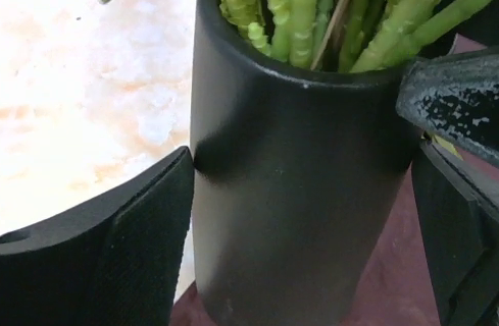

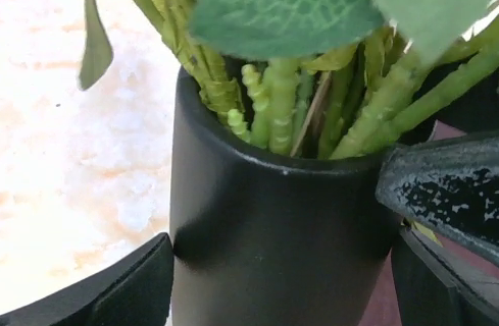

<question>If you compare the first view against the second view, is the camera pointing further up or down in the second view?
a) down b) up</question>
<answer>b</answer>
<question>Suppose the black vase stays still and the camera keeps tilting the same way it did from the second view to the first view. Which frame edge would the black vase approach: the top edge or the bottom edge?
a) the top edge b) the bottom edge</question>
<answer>a</answer>
